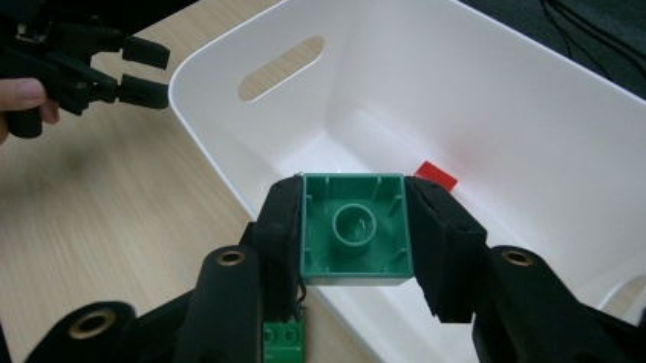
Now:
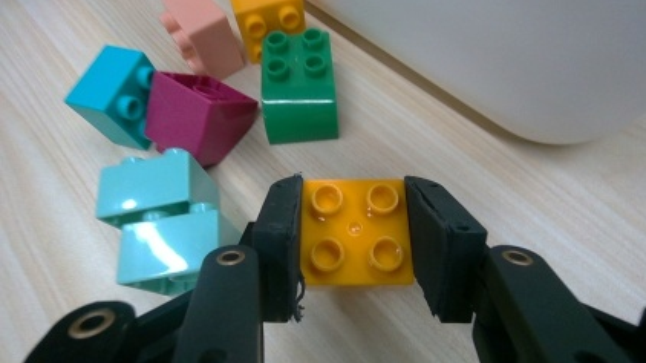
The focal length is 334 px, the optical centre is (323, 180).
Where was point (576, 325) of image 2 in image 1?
on the gripper
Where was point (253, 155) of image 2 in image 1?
out of view
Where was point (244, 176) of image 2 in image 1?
out of view
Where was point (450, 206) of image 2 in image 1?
on the gripper
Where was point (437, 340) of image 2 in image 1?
out of view
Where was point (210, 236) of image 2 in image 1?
out of view
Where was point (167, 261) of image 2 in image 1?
out of view
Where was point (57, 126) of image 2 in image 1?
hidden
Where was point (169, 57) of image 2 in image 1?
hidden
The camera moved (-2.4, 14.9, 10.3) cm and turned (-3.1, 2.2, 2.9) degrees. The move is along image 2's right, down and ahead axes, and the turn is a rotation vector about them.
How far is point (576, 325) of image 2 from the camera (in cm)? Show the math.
In image 1: it moves with the camera, so can't triangulate
Estimated depth ≈ 5.0 cm
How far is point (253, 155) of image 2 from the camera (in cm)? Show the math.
In image 1: out of view, so can't triangulate
Estimated depth ≈ 14.9 cm
